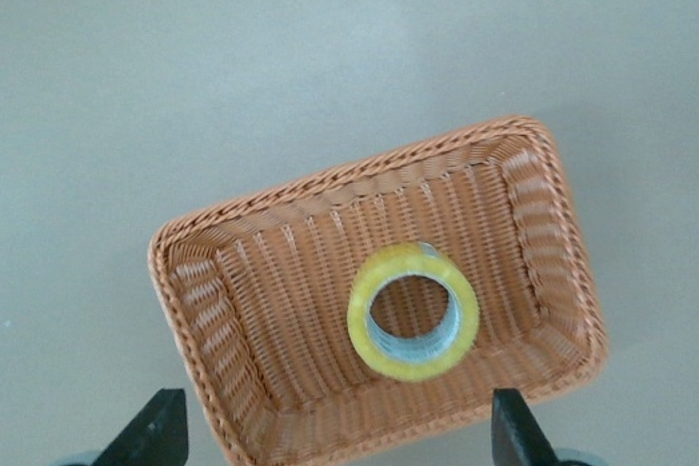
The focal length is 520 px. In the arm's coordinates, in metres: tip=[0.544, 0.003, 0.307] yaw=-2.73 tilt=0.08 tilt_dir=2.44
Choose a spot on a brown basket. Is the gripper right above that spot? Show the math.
Brown basket: at (252, 271)
Going straight down, the gripper lands at: (351, 220)
Offset right in the image: about -0.092 m
Offset up in the image: about -0.045 m
Image right, in the arm's axes = (cos(yaw), sin(yaw)) = (cos(-2.73), sin(-2.73)) = (-0.916, -0.400)
Image up, in the arm's axes = (-sin(yaw), cos(yaw)) = (0.400, -0.916)
Move = offset right * image right + offset up * image up = -0.092 * (-0.916, -0.400) + (-0.045) * (0.400, -0.916) = (0.066, 0.078) m
Target = tip + move = (0.544, 0.003) + (0.066, 0.078) = (0.610, 0.081) m
Length of the move = sqrt(0.066^2 + 0.078^2) = 0.102 m
Lined up (within 0.02 m)? 0.102 >= 0.02, so no
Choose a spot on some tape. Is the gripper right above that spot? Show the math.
Tape: at (420, 358)
Going straight down, the gripper lands at: (351, 220)
Offset right in the image: about 0.057 m
Offset up in the image: about -0.114 m
Image right, in the arm's axes = (cos(yaw), sin(yaw)) = (cos(-2.73), sin(-2.73)) = (-0.916, -0.400)
Image up, in the arm's axes = (-sin(yaw), cos(yaw)) = (0.400, -0.916)
Move = offset right * image right + offset up * image up = 0.057 * (-0.916, -0.400) + (-0.114) * (0.400, -0.916) = (-0.098, 0.082) m
Target = tip + move = (0.544, 0.003) + (-0.098, 0.082) = (0.446, 0.085) m
Length of the move = sqrt((-0.098)^2 + 0.082^2) = 0.128 m
Lined up (within 0.02 m)? 0.128 >= 0.02, so no
